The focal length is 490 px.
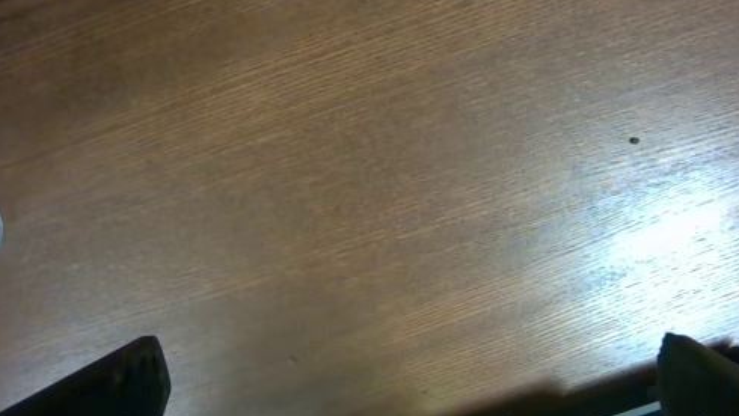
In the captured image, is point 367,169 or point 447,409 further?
point 447,409

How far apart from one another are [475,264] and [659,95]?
136mm

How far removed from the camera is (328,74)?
0.839 feet

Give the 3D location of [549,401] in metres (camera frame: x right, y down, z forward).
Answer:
(0.111, 0.119, 0.300)

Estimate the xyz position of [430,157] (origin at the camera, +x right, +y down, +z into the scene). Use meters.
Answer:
(0.034, -0.028, 0.265)

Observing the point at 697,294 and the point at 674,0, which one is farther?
the point at 697,294

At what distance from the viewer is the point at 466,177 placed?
267 mm

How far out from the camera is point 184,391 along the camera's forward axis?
1.004 ft

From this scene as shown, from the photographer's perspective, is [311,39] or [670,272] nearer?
[311,39]

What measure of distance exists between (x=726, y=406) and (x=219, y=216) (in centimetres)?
24.8

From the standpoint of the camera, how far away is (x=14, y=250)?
0.287 meters

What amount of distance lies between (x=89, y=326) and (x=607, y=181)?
30.8cm

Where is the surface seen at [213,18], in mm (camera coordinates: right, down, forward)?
(-80, -97, 251)

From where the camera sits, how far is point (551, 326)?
287mm

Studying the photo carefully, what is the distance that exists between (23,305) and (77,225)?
0.061 meters

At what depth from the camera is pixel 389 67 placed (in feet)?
0.832

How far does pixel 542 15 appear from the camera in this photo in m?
0.244

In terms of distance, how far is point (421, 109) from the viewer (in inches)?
10.17

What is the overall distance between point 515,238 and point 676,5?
150mm

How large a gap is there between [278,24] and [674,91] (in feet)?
0.702

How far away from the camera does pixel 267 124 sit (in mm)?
264
